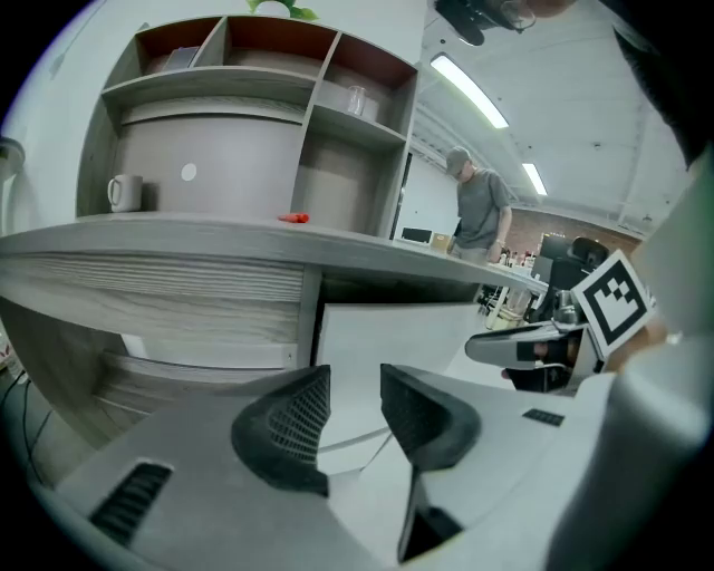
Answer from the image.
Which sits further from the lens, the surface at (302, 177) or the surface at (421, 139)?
the surface at (421, 139)
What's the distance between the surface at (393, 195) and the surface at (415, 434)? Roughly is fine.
about 0.47 meters
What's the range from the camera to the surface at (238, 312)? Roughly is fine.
about 0.09 meters
